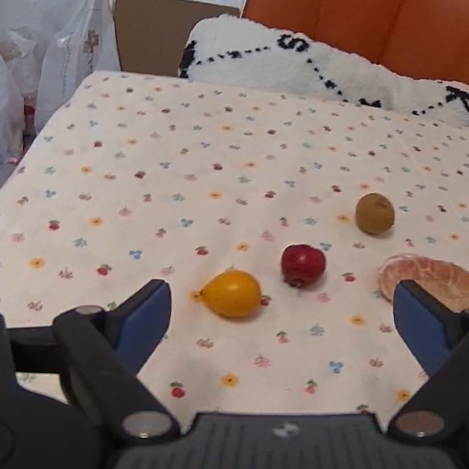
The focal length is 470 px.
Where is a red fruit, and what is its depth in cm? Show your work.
Pixel: (302, 263)
Endpoints: (281, 265), (325, 265)
Size in the image = 325 - 281 = 44 px
Physical size ≈ 2.4 cm
Distance = focal length * physical size / size in the image = 470 * 2.4 / 44 = 25.6 cm
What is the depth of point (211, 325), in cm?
22.3
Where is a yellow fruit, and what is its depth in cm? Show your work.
Pixel: (232, 294)
Endpoints: (214, 311), (254, 277)
Size in the image = sqrt((254 - 214)^2 + (311 - 277)^2) = 52 px
Physical size ≈ 2.6 cm
Distance = focal length * physical size / size in the image = 470 * 2.6 / 52 = 23.5 cm
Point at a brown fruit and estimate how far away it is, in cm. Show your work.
Pixel: (375, 214)
Endpoints: (374, 193), (374, 234)
Size in the image = 234 - 193 = 41 px
Physical size ≈ 2.7 cm
Distance = focal length * physical size / size in the image = 470 * 2.7 / 41 = 31.0 cm
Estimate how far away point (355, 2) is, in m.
0.754
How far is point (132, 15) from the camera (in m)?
1.427
